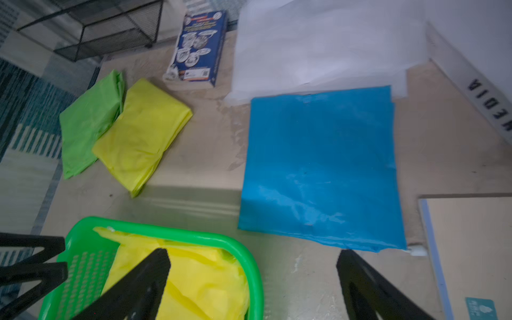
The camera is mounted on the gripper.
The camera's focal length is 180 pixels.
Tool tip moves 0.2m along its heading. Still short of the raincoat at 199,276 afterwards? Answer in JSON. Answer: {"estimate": false}
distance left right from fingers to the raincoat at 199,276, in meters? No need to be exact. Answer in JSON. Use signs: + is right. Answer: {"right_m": -0.08}
